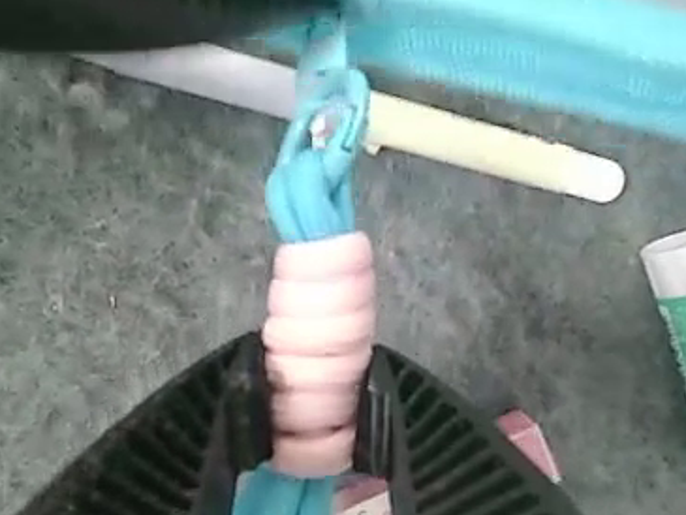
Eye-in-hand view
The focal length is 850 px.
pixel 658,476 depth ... 23 cm.
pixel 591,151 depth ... 22 cm.
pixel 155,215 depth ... 21 cm.
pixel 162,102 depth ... 21 cm.
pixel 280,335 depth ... 13 cm.
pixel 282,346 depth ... 13 cm.
